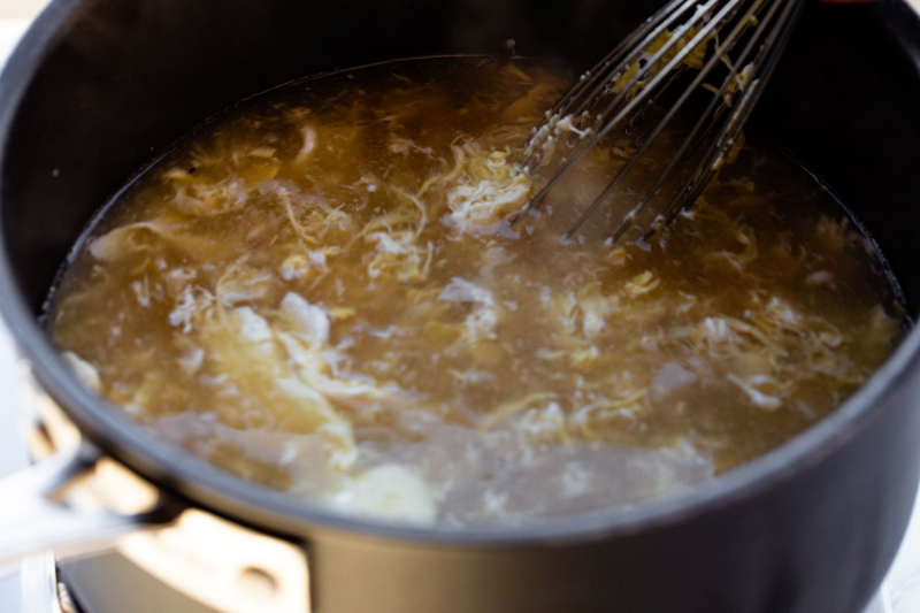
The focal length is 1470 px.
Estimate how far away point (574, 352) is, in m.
0.33
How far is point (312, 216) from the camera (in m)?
0.36
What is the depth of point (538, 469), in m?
0.31
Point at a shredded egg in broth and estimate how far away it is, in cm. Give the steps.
Pixel: (461, 311)
Edge pixels: (64, 276), (898, 334)
Size in pixels = √((898 − 64)² + (334 − 276)²) = 836 px
Physical size ≈ 19.5 cm
Depth = focal length × physical size ÷ size in pixels = 1470 × 19.5 ÷ 836 = 34.3 cm
